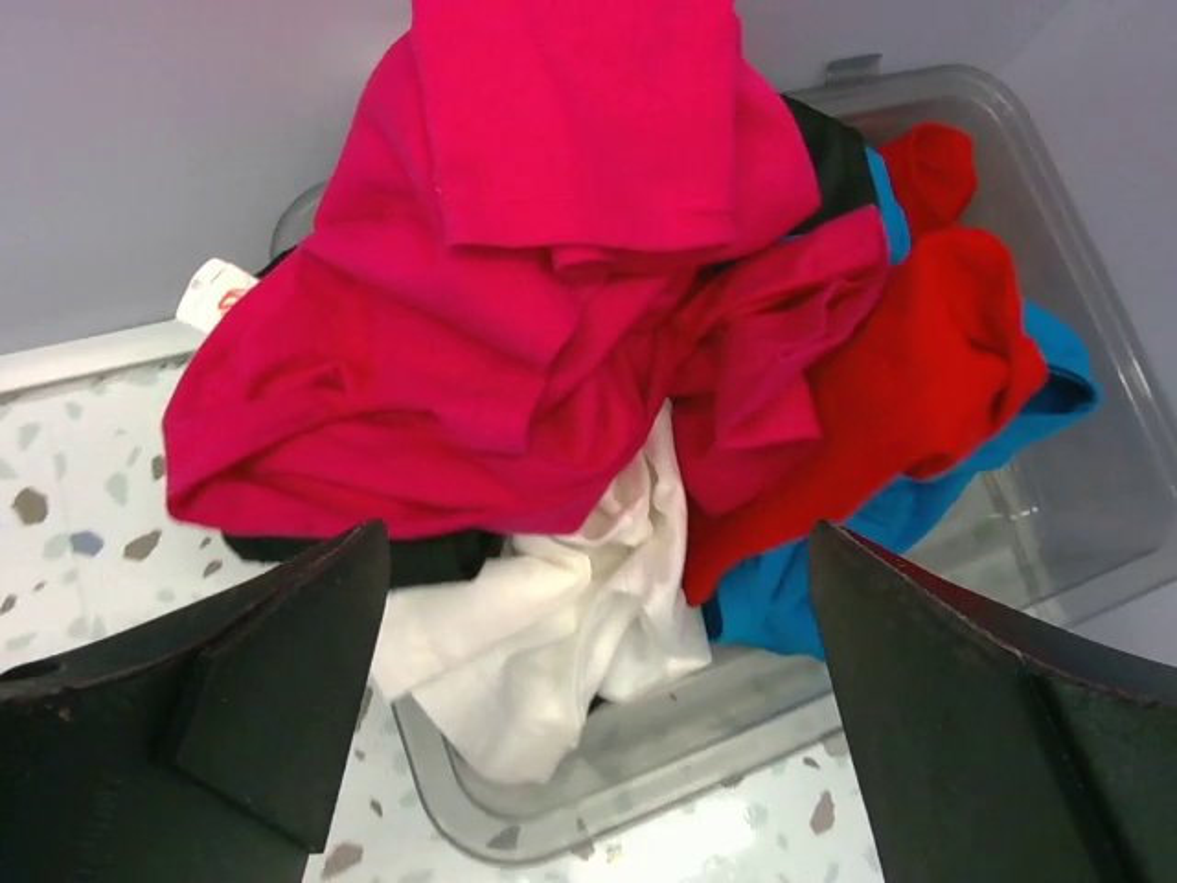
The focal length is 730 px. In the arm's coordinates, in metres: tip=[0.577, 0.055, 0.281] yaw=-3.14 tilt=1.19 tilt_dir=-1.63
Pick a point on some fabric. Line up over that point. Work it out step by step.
Fabric: pixel (427, 385)
Spot straight below the gripper: (539, 612)
Gap right in the image ≈ -0.046 m
Gap up in the image ≈ 0.072 m
Image right, in the arm's axes = (cos(yaw), sin(yaw)) = (cos(-3.14), sin(-3.14)) = (-1.000, -0.002)
Image up, in the arm's axes = (-sin(yaw), cos(yaw)) = (0.002, -1.000)
Move = gap right · image right + gap up · image up = -0.046 · (-1.000, -0.002) + 0.072 · (0.002, -1.000) = (0.046, -0.072) m
Goal = tip + move = (0.577, 0.055) + (0.046, -0.072) = (0.623, -0.017) m
Length of the move = √(0.046² + (-0.072)²) = 0.085 m
Lined up to begin with (within 0.02 m)? 0.085 ≥ 0.02, so no
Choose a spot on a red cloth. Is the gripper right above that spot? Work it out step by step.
Red cloth: pixel (942, 366)
Spot straight below the gripper: (539, 612)
Gap right in the image ≈ 0.138 m
Gap up in the image ≈ 0.083 m
Image right, in the arm's axes = (cos(yaw), sin(yaw)) = (cos(-3.14), sin(-3.14)) = (-1.000, -0.002)
Image up, in the arm's axes = (-sin(yaw), cos(yaw)) = (0.002, -1.000)
Move = gap right · image right + gap up · image up = 0.138 · (-1.000, -0.002) + 0.083 · (0.002, -1.000) = (-0.138, -0.083) m
Goal = tip + move = (0.577, 0.055) + (-0.138, -0.083) = (0.439, -0.028) m
Length of the move = √((-0.138)² + (-0.083)²) = 0.161 m
Lined up (within 0.02 m)? 0.161 ≥ 0.02, so no
